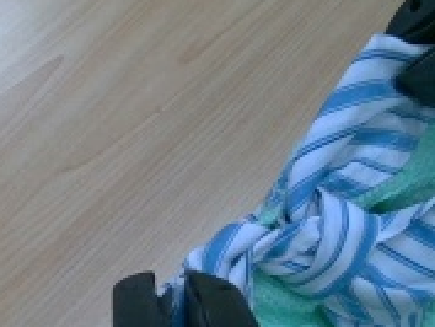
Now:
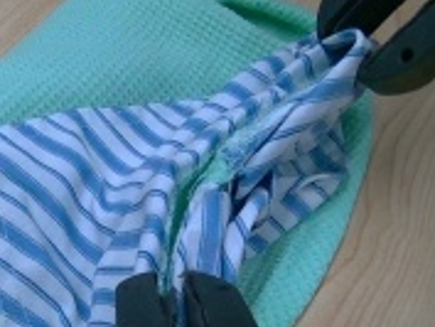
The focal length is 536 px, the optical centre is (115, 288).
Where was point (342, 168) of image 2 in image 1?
moved
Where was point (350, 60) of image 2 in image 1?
moved
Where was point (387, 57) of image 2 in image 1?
moved
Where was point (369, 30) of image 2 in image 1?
moved
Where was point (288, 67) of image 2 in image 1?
moved
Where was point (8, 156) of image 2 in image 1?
out of view
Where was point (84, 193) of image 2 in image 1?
out of view
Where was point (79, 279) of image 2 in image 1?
out of view
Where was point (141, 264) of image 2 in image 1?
out of view
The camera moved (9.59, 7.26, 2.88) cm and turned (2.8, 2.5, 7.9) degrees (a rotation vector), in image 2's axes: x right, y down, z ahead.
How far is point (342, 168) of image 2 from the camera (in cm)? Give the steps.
Same point in image 1: it moved, so can't triangulate
Estimated depth ~ 16.7 cm
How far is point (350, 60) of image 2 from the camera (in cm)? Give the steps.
Same point in image 1: it moved, so can't triangulate
Estimated depth ~ 13.9 cm
